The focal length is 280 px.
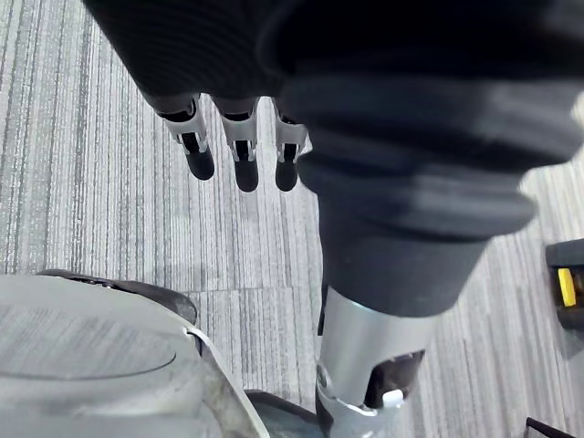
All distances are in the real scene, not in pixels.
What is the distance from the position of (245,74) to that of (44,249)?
57.1 cm

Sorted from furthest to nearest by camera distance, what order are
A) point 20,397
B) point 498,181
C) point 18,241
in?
point 18,241 > point 20,397 > point 498,181

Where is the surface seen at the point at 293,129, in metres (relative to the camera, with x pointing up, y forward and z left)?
(0.049, 0.137, 0.003)

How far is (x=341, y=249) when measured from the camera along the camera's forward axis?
0.211 feet

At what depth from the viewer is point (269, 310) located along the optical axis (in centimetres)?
60.0

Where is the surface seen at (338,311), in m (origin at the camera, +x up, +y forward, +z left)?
(-0.022, 0.072, -0.010)

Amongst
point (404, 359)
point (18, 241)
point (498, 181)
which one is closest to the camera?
point (498, 181)

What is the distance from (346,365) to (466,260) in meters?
0.04

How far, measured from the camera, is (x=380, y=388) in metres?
0.08

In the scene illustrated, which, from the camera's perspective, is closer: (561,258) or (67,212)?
(67,212)

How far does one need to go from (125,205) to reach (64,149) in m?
0.14

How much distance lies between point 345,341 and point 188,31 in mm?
85

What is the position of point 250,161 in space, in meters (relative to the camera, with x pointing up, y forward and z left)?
(0.042, 0.175, 0.031)

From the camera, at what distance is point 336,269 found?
68 millimetres

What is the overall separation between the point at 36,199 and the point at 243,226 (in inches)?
13.98

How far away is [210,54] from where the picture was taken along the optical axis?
6.9cm

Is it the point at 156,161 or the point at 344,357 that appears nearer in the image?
the point at 344,357

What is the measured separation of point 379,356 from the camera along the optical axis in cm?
7.3

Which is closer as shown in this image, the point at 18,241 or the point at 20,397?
the point at 20,397

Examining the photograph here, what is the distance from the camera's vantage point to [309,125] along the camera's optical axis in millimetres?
61

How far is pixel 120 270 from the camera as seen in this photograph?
1.639ft

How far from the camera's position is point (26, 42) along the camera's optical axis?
0.51 meters
